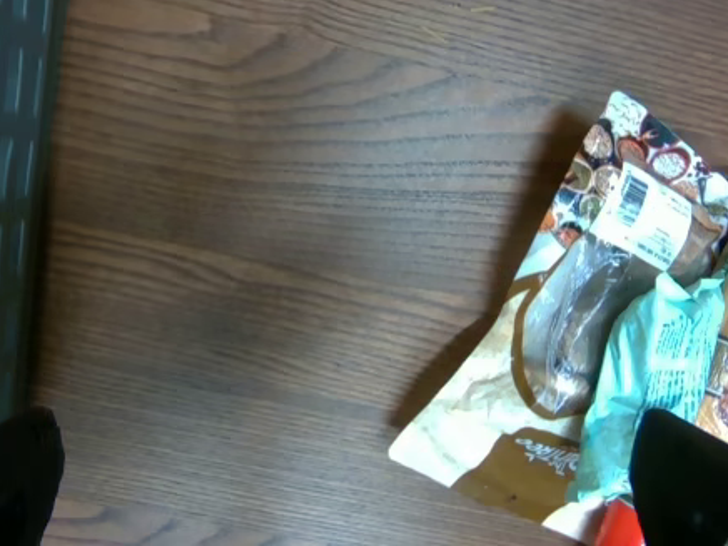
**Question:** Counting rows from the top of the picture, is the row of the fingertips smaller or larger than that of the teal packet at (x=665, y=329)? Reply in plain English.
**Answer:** The row number is larger for the fingertips.

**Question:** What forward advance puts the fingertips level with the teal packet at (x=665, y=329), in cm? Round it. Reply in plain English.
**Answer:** In the pointing direction, the distance still to close between the jaws and the teal packet at (x=665, y=329) is 15 centimetres.

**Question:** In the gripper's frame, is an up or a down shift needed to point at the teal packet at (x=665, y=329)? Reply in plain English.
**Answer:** For pointing at the teal packet at (x=665, y=329), the required vertical shift in gripper coordinates is down.

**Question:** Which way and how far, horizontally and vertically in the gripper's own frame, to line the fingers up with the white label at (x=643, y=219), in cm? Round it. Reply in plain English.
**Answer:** To center the white label at (x=643, y=219) on the tool axis, the gripper moves 15 centimetres to the right and 3 centimetres down.

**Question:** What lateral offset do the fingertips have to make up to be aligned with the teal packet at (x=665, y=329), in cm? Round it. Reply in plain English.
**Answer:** The horizontal offset in the image from the tool tip to the teal packet at (x=665, y=329) is 16 centimetres to the right.

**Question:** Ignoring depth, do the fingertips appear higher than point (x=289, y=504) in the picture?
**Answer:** Yes.

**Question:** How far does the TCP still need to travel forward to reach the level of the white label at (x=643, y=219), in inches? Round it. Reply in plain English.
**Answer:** The gripper's remaining advance to be level with the white label at (x=643, y=219) is 7 inches.

